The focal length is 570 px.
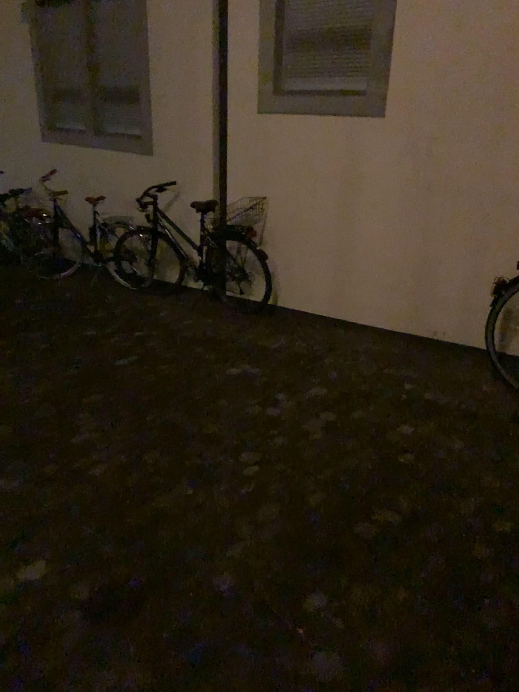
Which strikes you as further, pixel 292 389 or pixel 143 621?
pixel 292 389

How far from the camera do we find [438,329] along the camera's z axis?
3820 mm

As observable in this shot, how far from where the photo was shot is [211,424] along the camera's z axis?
2.95 meters

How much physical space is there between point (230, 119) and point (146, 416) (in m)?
2.68

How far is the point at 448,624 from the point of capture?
170 cm

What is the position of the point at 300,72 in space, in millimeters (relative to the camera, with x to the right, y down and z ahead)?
(296, -1884, 4055)

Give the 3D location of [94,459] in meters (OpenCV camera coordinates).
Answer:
(-0.75, 0.56, 2.63)

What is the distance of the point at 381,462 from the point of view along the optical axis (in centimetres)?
256

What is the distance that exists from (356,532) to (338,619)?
16.6 inches

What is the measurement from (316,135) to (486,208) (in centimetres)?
134

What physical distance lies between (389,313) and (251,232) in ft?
4.45

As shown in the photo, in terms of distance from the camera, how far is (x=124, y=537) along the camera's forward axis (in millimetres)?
2111

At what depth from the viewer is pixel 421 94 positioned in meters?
3.45

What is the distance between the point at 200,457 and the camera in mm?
2646

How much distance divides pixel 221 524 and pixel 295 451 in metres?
0.62

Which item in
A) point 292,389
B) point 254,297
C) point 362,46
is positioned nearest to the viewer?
point 292,389

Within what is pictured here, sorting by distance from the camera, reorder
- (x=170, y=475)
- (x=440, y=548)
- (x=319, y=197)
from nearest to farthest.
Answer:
(x=440, y=548)
(x=170, y=475)
(x=319, y=197)

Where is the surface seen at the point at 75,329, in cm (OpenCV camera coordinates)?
(-143, -7, 447)

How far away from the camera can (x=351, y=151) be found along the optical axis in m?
3.89

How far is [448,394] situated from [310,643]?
74.3 inches

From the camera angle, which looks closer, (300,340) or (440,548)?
(440,548)

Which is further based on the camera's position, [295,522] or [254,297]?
[254,297]

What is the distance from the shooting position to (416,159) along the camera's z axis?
11.7 feet
